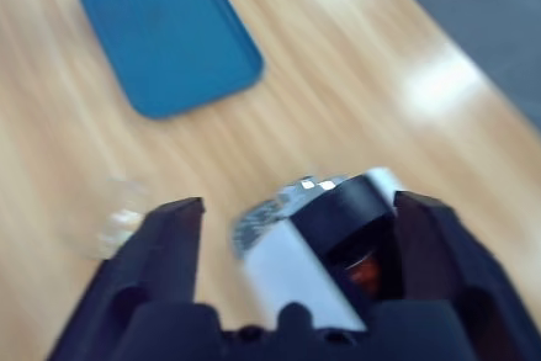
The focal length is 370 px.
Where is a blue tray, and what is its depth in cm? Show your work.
Pixel: (180, 49)
Opposite edges: (110, 60), (229, 2)
Apparent size = sqrt((229 - 110)**2 + (60 - 2)**2) = 132 px
Actual size ~ 17.1 cm
Distance = focal length * actual size / apparent size = 370 * 17.1 / 132 = 47.9 cm
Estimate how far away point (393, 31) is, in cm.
50.8
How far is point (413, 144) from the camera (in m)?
0.45
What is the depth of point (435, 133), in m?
0.46
